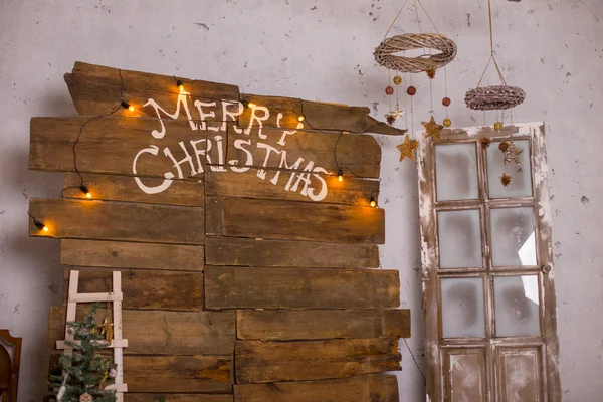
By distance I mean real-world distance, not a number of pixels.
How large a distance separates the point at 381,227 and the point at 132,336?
1.71 metres

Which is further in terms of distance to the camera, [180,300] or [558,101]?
[558,101]

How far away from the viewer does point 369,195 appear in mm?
4863

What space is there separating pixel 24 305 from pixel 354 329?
6.50 ft

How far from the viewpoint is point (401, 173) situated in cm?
526

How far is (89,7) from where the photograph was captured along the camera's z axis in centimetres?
483

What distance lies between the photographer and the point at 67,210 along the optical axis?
4094mm

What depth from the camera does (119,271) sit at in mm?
4141

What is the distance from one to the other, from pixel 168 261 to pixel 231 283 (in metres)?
0.39

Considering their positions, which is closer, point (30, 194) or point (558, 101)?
point (30, 194)

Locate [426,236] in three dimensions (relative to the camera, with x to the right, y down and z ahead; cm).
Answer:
(83, 24, 502)

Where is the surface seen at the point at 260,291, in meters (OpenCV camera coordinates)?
(-0.24, 0.54, 4.45)

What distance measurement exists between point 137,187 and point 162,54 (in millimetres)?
1081

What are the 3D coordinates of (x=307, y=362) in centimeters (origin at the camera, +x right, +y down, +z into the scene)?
(3, 96, 450)

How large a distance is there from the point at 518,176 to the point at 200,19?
236 centimetres

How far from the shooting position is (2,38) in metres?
4.69

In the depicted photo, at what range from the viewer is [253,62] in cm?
507

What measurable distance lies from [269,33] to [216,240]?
62.3 inches

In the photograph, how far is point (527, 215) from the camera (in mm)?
5016

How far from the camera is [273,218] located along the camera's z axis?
457cm

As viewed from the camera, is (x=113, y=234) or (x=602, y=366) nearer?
(x=113, y=234)
